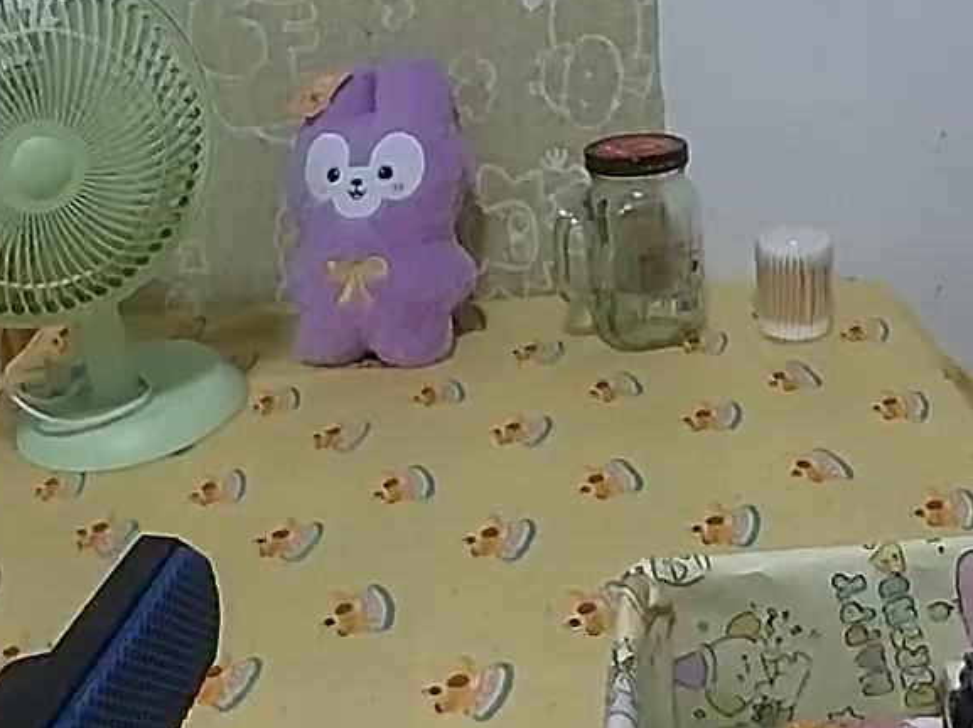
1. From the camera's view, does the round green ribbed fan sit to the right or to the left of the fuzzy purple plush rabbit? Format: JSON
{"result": "left"}
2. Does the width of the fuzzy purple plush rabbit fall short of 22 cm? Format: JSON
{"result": true}
